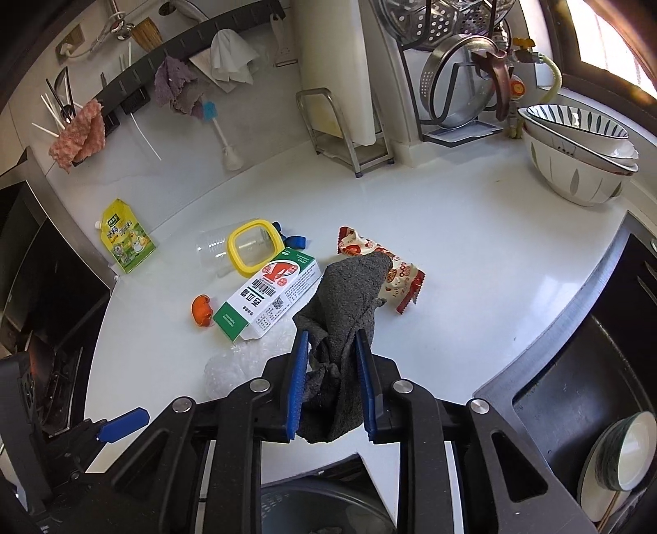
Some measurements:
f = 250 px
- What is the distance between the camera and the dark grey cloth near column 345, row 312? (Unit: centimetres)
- That's 11.7 centimetres.
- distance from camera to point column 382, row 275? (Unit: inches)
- Estimated at 5.3 inches.
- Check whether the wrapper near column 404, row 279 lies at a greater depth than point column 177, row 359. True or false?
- false
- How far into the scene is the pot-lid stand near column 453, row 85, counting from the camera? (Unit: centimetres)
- Somewhere near 22.6 centimetres.
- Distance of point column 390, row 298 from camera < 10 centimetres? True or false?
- false
